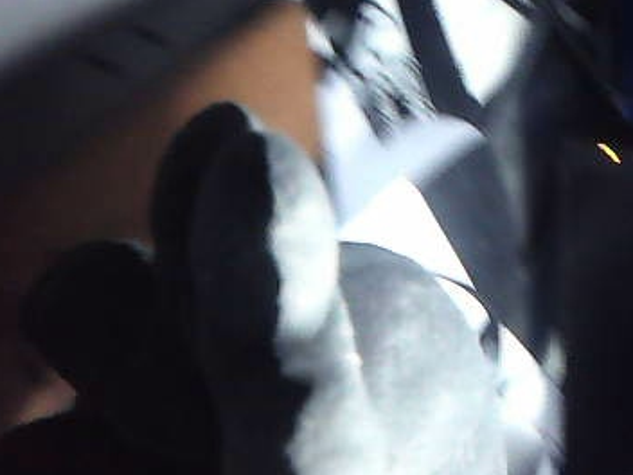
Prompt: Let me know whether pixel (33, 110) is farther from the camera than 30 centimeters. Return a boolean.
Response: False

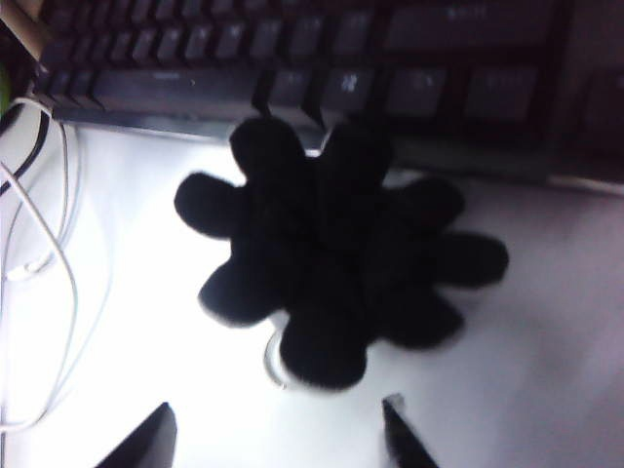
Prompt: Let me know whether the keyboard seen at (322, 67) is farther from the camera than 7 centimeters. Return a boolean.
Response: True

